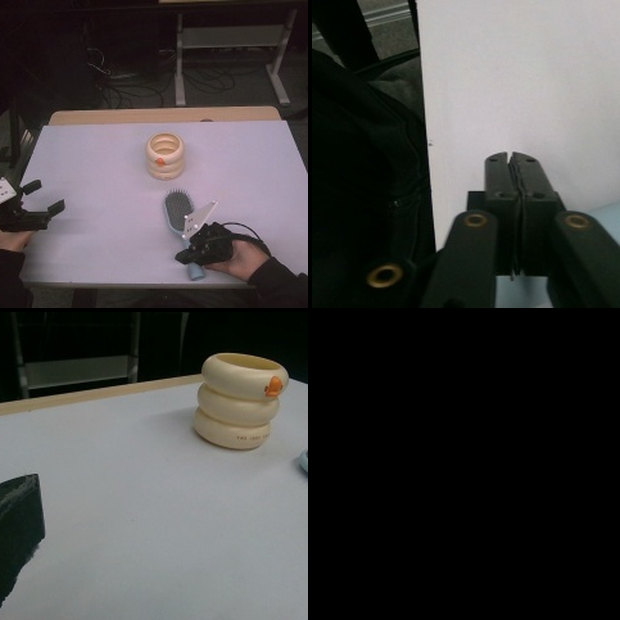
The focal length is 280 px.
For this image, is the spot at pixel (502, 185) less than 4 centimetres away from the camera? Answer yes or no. No
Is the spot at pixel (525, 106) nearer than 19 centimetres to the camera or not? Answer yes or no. Yes
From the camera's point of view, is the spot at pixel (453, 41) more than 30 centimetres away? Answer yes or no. No
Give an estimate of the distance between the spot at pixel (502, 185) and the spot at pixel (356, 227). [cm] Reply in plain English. I get 14.7 centimetres.
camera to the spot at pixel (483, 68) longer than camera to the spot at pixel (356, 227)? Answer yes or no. No
